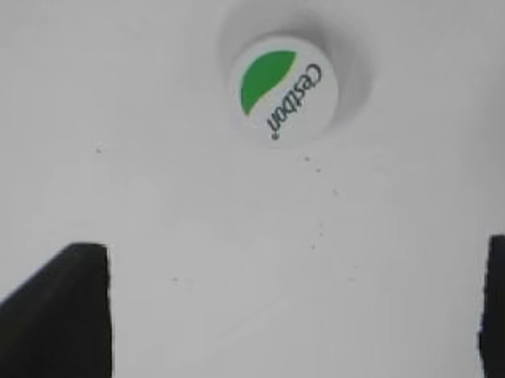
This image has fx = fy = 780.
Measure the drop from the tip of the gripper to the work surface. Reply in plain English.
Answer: I'd estimate 4.0 in.
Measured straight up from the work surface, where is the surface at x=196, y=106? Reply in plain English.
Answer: It's 0.0 in up.
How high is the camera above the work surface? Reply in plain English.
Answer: It's 8.5 in up.
